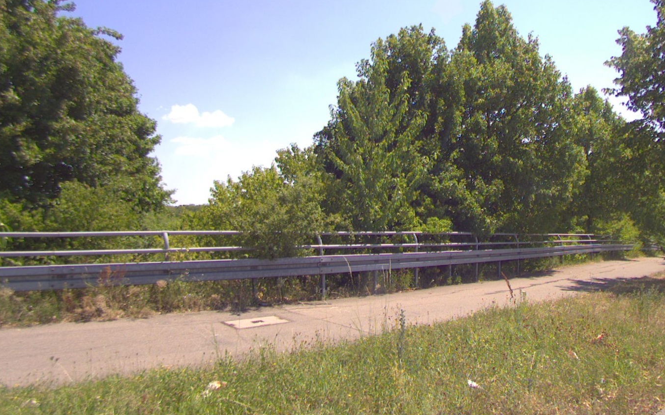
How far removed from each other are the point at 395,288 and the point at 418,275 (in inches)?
48.6

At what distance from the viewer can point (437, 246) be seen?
37.6 ft

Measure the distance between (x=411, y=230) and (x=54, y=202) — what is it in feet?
21.7

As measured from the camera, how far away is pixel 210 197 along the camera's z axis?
389 inches

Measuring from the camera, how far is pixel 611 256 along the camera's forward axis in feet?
70.5

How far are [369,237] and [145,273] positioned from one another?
5.18m

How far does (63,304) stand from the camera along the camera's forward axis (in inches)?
252

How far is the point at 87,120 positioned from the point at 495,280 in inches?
375

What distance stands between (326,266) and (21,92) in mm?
6231

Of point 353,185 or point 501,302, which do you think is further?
point 353,185

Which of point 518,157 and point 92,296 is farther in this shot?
point 518,157

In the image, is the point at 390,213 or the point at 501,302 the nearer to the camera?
the point at 501,302

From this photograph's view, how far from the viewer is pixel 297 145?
10.3 m

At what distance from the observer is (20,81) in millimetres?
9315

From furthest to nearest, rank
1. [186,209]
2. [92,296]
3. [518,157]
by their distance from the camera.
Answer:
[518,157] > [186,209] > [92,296]

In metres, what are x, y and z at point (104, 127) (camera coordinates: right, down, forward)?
(-4.53, -1.53, 10.13)

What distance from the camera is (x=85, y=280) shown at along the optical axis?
22.3 ft

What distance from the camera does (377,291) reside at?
9.53m

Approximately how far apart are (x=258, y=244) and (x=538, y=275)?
8692mm

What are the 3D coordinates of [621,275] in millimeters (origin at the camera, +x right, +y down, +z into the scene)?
(8325, 1877, 13455)

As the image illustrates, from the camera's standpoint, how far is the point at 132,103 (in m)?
12.9

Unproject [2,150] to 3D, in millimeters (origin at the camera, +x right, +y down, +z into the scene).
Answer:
(-5696, -948, 8942)

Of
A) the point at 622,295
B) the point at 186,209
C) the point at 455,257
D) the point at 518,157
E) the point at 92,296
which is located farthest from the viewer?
the point at 518,157
